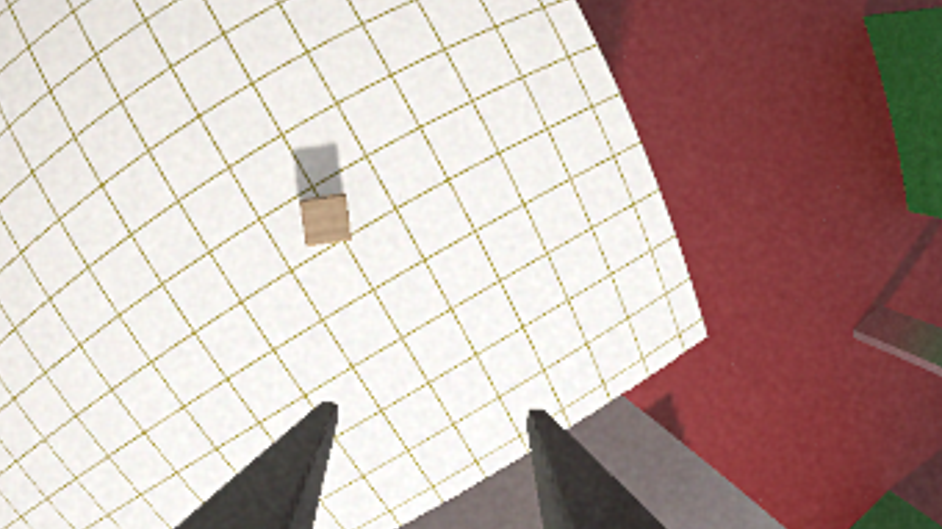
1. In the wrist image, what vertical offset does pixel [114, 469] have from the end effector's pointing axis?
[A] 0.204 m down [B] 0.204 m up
A
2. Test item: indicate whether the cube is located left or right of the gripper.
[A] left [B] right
A
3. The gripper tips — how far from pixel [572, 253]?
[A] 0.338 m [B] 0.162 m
A
